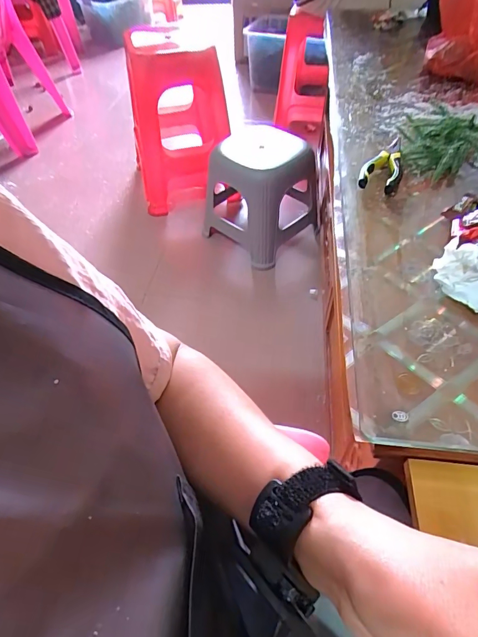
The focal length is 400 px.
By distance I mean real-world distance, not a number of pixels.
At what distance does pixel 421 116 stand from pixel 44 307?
0.74m

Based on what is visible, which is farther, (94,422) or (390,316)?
(390,316)

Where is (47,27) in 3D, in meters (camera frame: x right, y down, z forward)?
(-1.034, -1.578, 2.163)

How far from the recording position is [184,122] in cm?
143.3

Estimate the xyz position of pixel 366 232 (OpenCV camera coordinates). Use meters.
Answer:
(0.163, -0.110, 0.510)

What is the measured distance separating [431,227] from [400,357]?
8.50 inches

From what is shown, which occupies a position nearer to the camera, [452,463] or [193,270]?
[452,463]

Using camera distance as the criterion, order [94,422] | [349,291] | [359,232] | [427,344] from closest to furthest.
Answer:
1. [94,422]
2. [427,344]
3. [349,291]
4. [359,232]

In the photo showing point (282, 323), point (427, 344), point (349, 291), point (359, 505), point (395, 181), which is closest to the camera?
point (359, 505)

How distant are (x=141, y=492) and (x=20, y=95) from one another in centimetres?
232.7

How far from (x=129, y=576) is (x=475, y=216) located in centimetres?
52.4

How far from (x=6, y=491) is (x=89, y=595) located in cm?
5.5

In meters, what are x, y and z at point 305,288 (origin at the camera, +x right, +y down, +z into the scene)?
(0.195, -0.087, 1.173)

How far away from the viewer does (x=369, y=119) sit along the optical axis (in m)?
0.70

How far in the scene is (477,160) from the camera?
594mm

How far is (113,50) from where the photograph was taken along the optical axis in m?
2.21

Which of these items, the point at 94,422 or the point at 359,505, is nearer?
the point at 94,422

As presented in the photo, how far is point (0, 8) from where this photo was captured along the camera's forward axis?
155.7 cm

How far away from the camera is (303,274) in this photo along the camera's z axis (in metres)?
1.19

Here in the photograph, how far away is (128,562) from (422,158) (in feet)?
2.12

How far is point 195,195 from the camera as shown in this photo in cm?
132.4

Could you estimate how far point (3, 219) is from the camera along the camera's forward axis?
7.35 inches

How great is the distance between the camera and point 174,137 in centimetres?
156.6
